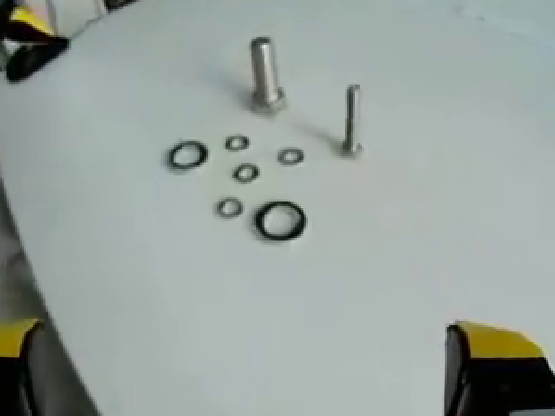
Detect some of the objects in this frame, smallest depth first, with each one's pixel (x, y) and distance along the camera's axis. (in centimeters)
1. silver metal bolt: [351, 147]; 28.4 cm
2. silver metal bolt: [268, 97]; 33.1 cm

